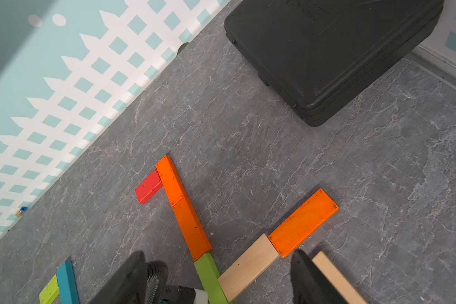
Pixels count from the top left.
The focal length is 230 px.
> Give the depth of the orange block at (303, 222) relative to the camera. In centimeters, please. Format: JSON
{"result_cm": 28.7}
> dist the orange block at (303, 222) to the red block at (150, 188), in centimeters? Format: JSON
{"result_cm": 27.6}
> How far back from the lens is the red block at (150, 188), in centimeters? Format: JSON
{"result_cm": 43.5}
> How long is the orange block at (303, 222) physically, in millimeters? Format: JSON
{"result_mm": 90}
